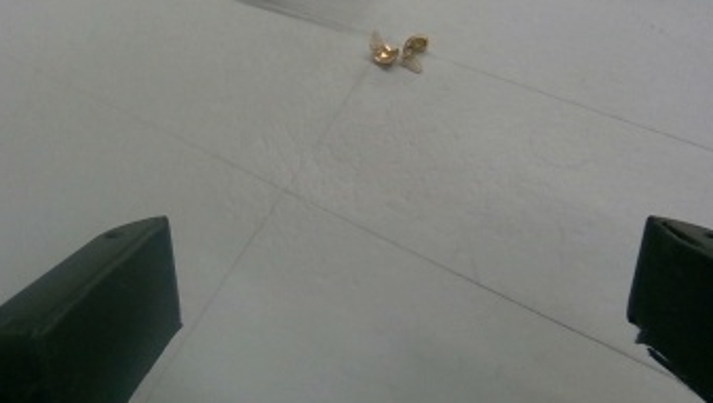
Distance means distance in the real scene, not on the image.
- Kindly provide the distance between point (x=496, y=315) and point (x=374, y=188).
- 69 mm
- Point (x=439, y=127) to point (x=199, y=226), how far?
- 112 mm
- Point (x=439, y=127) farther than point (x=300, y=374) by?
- 35 mm
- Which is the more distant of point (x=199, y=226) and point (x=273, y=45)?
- point (x=273, y=45)
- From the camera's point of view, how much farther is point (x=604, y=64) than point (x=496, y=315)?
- 39 mm
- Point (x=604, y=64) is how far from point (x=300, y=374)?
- 186 mm
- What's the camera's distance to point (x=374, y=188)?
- 193 mm
